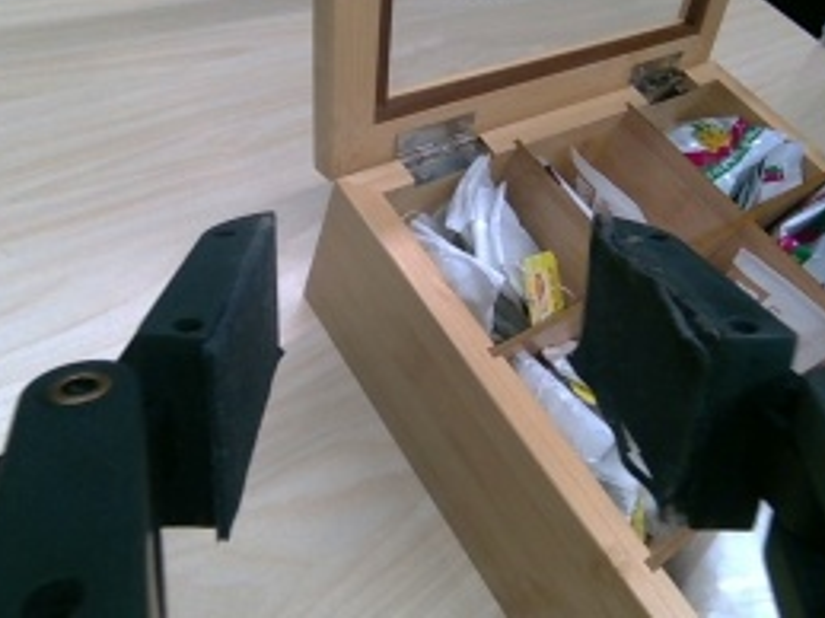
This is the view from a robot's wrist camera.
The spot occupied by the wooden tea box at (514,7) is where the hinge at (437,148) needs to end up; what move in the camera's left/right, up/down and forward/back directions gets it there?
Answer: Right by 3.0 centimeters; up by 5.5 centimeters; forward by 0.5 centimeters.
Given a 0.9 centimeters finger opening, is the hinge too wide? Return a boolean.
Answer: True
